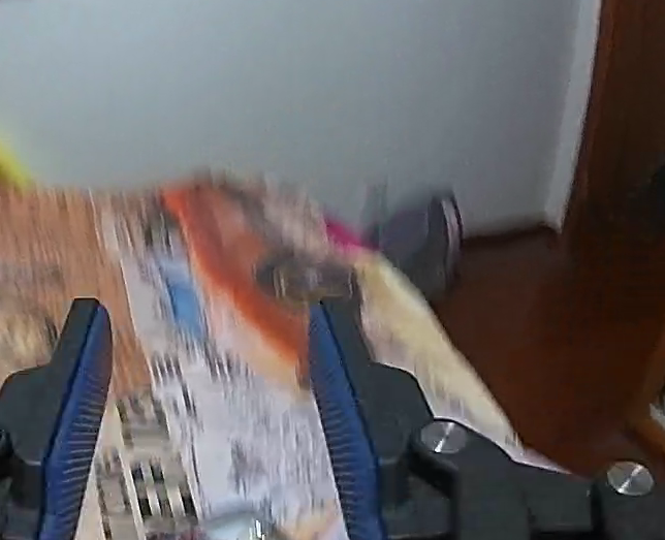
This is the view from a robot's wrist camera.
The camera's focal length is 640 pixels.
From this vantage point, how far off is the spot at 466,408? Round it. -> 0.8 meters
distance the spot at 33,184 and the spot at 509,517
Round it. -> 1.6 meters
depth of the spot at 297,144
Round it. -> 1.8 meters
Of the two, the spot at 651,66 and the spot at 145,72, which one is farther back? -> the spot at 651,66
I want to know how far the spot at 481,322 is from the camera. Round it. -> 1.9 meters
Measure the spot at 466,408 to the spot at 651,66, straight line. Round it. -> 1.7 meters
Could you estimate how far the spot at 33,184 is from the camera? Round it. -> 1.5 meters
